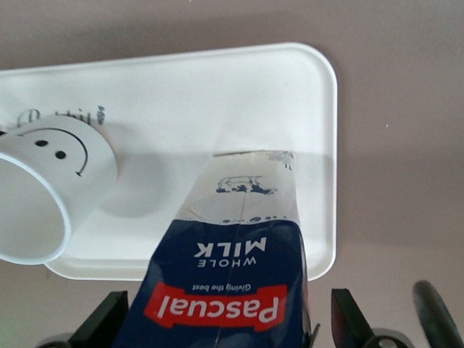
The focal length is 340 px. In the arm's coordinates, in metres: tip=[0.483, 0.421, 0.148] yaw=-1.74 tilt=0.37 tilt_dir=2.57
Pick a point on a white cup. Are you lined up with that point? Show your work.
White cup: pixel (41, 177)
Spot straight below the gripper: (263, 165)
Offset right in the image ~ -0.134 m
Offset up in the image ~ 0.027 m (measured parallel to the ground, though from here the point appears below the landing spot)
Image right, in the arm's axes = (cos(yaw), sin(yaw)) = (cos(-1.74), sin(-1.74)) = (-0.168, -0.986)
Image up, in the arm's axes = (-sin(yaw), cos(yaw)) = (0.986, -0.168)
Move = offset right * image right + offset up * image up = -0.134 * (-0.168, -0.986) + 0.027 * (0.986, -0.168) = (0.049, 0.128) m
New position = tip + move = (0.483, 0.421) + (0.049, 0.128) = (0.532, 0.549) m
Distance to move = sqrt(0.049**2 + 0.128**2) = 0.137 m
Lined up (within 0.02 m)? 0.137 >= 0.02, so no
